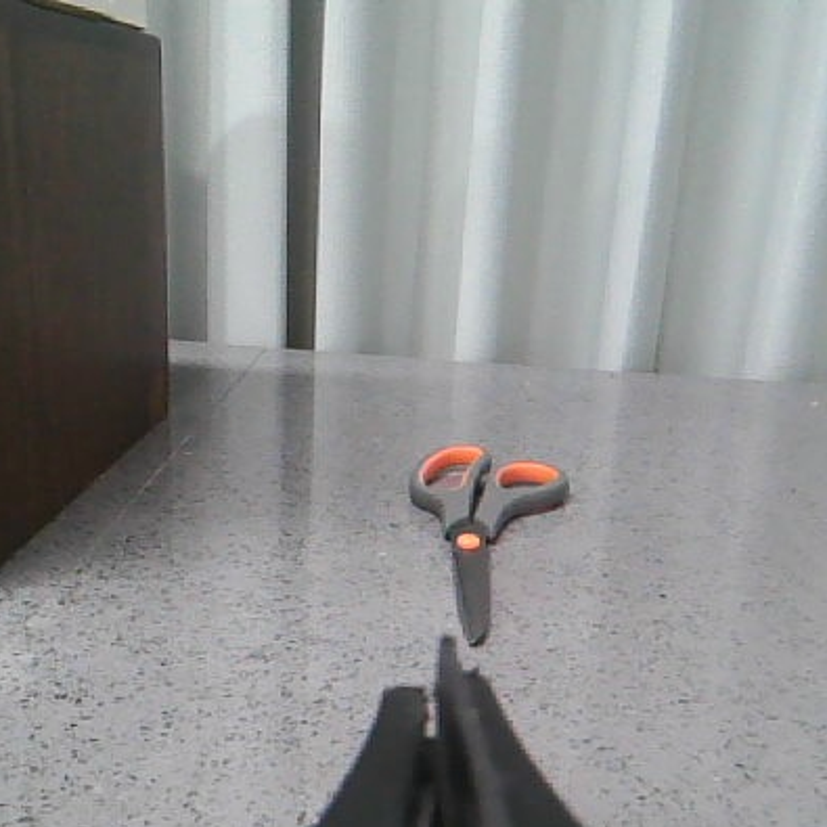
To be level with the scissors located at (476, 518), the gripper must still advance 33.3 cm.
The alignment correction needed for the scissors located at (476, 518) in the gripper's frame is 1.9 cm to the right and 11.0 cm down.
